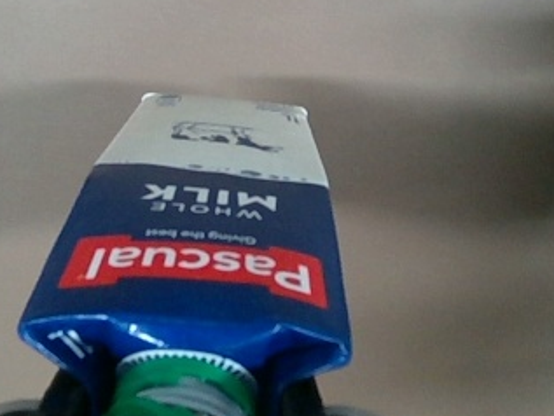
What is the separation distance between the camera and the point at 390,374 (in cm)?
49.3

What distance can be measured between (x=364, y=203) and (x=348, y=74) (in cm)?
8.6

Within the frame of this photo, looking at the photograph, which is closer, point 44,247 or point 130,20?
point 130,20

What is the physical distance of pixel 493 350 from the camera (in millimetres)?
489

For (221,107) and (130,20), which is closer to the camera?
(221,107)

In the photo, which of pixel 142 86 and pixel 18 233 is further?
pixel 18 233

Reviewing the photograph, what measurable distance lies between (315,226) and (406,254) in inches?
11.48

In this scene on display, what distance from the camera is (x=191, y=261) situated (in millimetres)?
155

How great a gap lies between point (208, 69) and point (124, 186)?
9.20 inches

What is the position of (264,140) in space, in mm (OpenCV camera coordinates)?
(-4, -23, 226)

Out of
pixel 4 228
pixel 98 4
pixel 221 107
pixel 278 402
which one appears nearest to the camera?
pixel 278 402

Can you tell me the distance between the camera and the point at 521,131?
43.0cm

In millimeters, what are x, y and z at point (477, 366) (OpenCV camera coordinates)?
(139, 109, 493)

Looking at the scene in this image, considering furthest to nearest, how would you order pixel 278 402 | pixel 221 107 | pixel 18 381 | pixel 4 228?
pixel 18 381, pixel 4 228, pixel 221 107, pixel 278 402

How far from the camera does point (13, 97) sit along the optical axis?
40.6 cm

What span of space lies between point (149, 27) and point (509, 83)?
0.728 feet

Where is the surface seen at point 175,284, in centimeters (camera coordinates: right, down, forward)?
(-2.2, 1.6, 14.7)

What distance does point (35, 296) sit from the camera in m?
0.140

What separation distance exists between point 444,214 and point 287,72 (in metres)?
0.139

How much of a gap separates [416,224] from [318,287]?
12.16 inches

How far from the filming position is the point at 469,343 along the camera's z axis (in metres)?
0.486

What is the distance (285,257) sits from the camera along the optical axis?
0.531 feet

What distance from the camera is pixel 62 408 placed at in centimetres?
12.8
